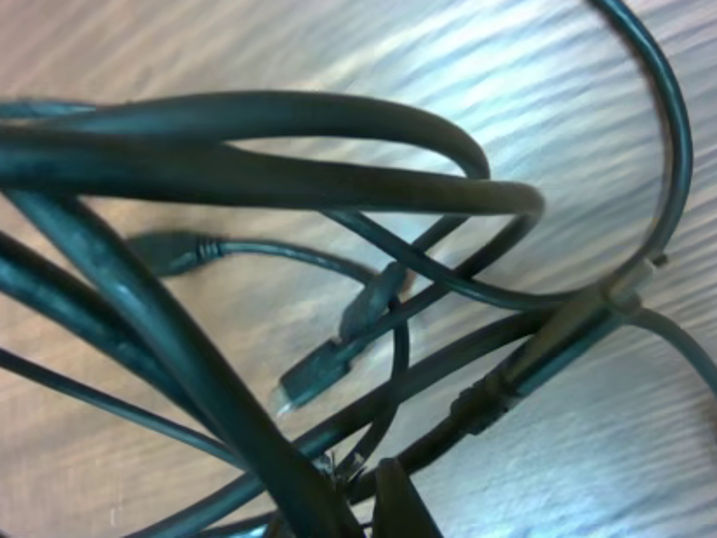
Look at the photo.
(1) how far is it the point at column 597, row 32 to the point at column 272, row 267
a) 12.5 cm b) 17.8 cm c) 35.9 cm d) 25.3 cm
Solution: a
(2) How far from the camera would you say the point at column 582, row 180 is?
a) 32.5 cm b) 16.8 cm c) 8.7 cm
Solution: b
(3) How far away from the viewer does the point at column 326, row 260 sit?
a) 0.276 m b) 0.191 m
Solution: b
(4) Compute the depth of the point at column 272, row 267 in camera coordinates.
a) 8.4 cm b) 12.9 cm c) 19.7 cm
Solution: c
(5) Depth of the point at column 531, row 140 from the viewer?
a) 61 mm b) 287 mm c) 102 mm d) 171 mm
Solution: d
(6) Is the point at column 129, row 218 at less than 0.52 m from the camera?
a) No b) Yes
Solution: b
